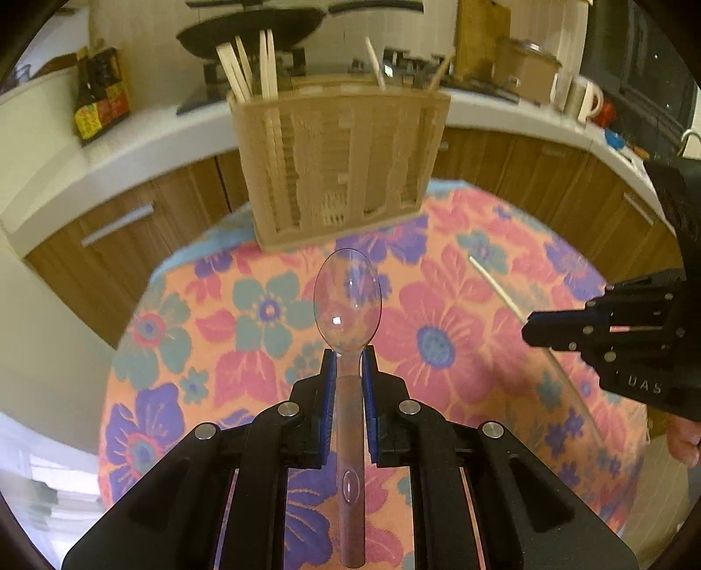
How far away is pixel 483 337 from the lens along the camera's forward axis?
20.8 cm

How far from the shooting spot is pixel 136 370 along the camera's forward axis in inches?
6.62

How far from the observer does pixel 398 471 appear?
0.146 m

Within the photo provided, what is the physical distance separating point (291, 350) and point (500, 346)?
174mm

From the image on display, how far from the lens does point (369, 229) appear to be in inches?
10.84

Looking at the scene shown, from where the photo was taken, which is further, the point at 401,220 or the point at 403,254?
the point at 401,220

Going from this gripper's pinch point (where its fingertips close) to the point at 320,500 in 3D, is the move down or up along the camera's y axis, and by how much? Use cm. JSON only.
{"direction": "down", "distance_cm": 9.8}

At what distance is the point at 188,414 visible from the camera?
156 millimetres

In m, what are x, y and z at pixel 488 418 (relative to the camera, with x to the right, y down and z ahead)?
(0.104, 0.096, 0.167)

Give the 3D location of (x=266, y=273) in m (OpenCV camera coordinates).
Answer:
(-0.076, -0.016, 0.236)

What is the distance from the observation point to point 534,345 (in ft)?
0.487

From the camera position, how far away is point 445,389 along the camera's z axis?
0.181m

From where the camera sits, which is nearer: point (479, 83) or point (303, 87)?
point (303, 87)

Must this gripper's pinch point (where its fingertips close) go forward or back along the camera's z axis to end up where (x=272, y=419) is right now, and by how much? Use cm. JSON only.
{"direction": "back", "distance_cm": 5.7}

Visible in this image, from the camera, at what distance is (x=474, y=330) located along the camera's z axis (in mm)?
212

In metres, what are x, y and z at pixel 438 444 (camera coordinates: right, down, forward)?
(0.024, 0.041, 0.061)

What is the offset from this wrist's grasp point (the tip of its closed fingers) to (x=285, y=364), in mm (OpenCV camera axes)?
(-47, 19, 57)

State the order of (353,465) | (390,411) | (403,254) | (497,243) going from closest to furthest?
(390,411) < (353,465) < (403,254) < (497,243)

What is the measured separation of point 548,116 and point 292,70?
684 millimetres

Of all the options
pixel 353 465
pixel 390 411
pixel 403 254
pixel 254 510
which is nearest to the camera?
pixel 254 510

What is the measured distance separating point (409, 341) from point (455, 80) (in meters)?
0.693

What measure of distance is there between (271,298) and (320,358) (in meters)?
0.069

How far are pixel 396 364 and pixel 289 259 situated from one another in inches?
5.34

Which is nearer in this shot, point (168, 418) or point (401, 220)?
point (168, 418)

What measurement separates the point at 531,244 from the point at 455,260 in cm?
13.2

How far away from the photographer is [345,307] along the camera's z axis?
0.134m

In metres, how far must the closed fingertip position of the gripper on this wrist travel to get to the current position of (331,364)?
0.023
